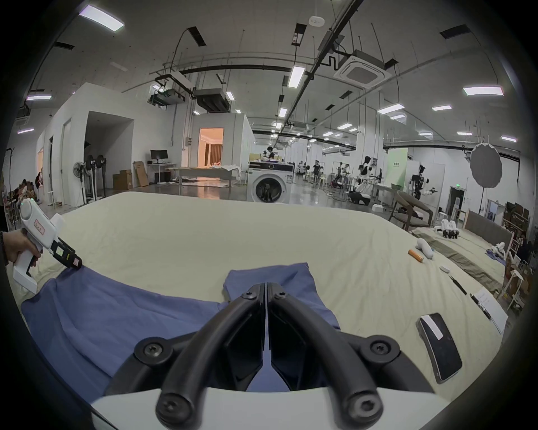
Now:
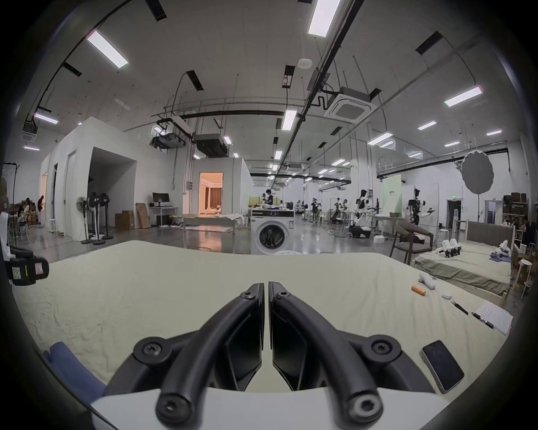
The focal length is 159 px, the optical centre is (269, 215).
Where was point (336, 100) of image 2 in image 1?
[348, 61]
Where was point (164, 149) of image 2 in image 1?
[163, 106]
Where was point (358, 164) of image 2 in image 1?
[365, 131]
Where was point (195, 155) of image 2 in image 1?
[195, 111]
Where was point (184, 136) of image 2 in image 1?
[184, 92]
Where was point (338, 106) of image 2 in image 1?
[349, 68]
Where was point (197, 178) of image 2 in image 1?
[197, 133]
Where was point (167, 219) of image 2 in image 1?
[165, 176]
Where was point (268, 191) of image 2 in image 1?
[270, 148]
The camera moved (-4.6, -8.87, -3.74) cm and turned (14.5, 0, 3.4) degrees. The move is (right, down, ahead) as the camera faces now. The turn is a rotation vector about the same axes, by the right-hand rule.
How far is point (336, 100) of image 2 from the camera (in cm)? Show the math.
Match in image 1: (348, 61)
Lens distortion: too large to triangulate
Depth ≈ 270.8 cm
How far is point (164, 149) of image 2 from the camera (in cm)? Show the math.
Match in image 1: (163, 106)
Lens distortion: too large to triangulate
Depth ≈ 573.5 cm
